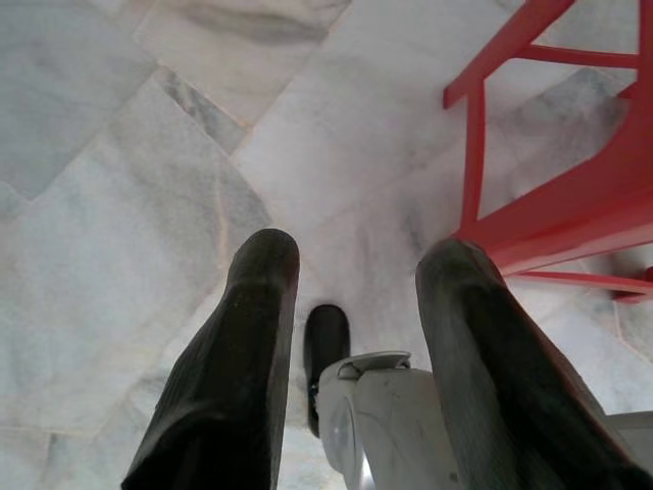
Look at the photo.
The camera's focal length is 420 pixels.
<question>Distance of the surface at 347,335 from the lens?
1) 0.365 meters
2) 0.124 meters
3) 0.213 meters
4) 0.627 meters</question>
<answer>4)</answer>
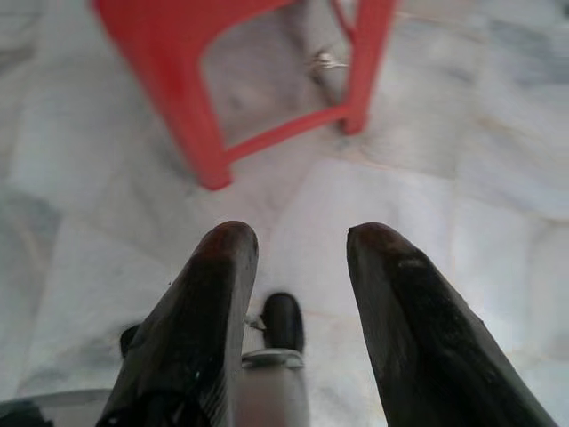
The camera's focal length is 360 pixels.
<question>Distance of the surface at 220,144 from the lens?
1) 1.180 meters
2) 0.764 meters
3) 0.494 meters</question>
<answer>3)</answer>
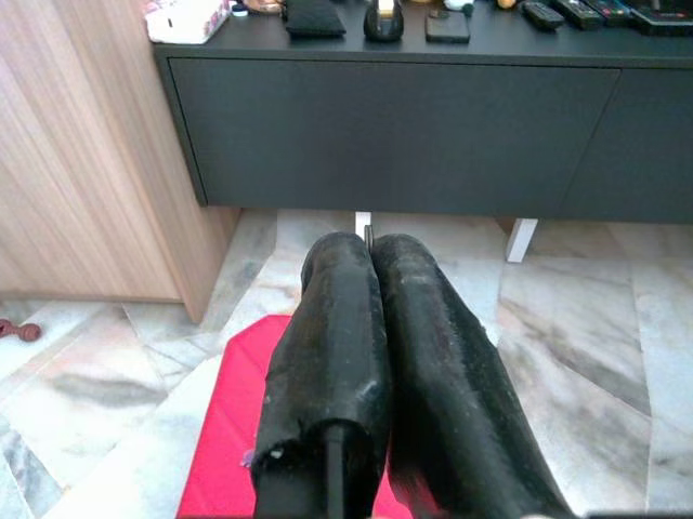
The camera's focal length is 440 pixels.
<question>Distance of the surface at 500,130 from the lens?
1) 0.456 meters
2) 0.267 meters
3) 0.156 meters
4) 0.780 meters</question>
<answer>4)</answer>
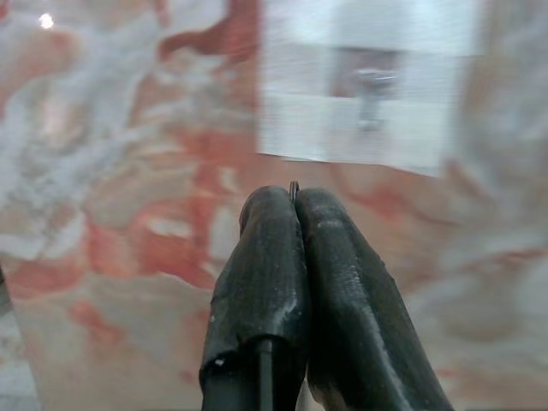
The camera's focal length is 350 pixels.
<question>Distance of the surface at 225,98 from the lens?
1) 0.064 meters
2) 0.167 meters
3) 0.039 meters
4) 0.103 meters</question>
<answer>2)</answer>
